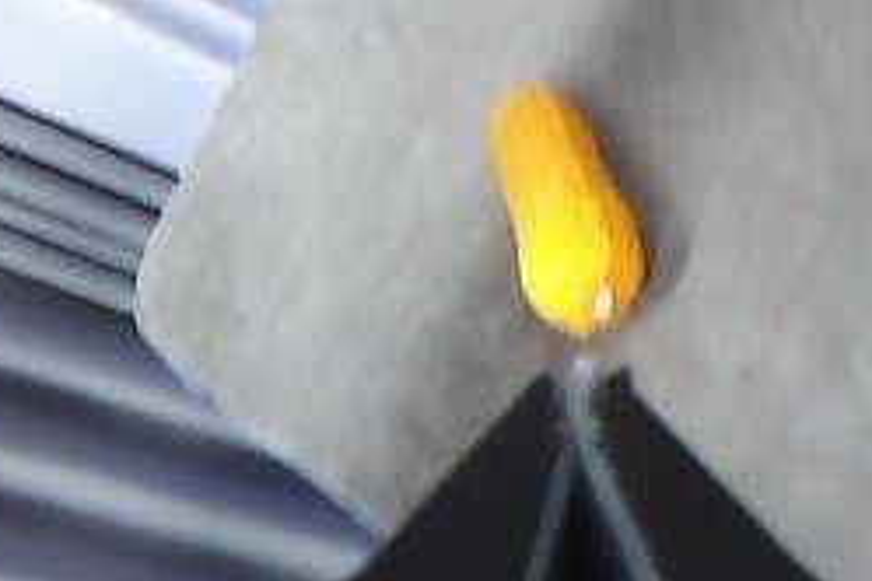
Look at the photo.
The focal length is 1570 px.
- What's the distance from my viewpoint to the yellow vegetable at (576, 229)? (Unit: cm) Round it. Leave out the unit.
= 57
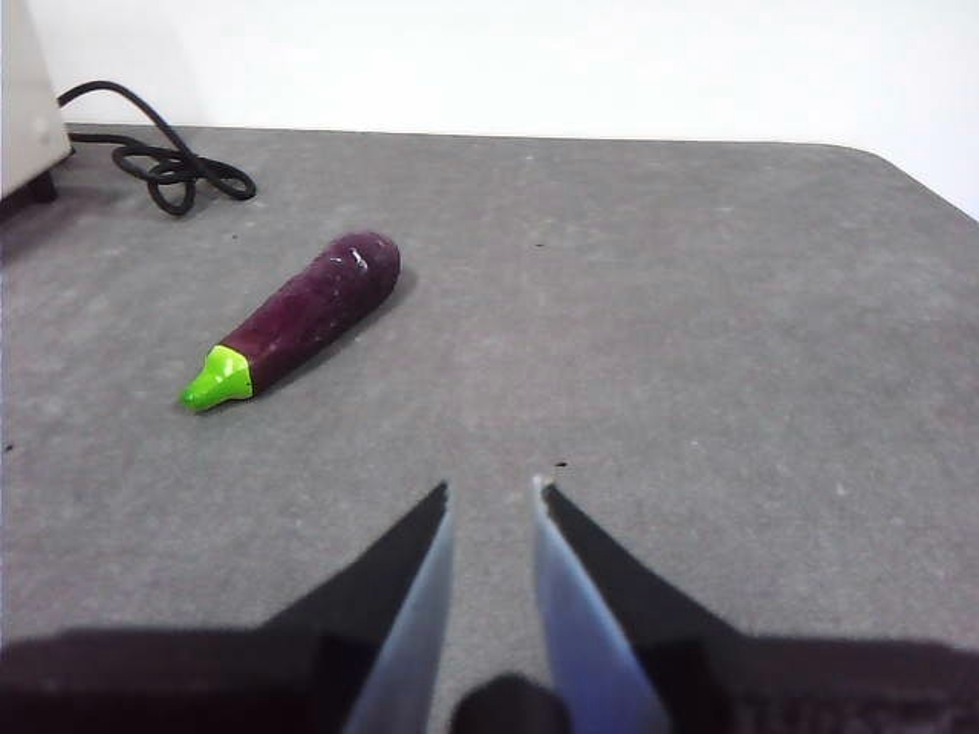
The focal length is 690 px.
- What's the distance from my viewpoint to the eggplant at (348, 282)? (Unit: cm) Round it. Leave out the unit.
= 38
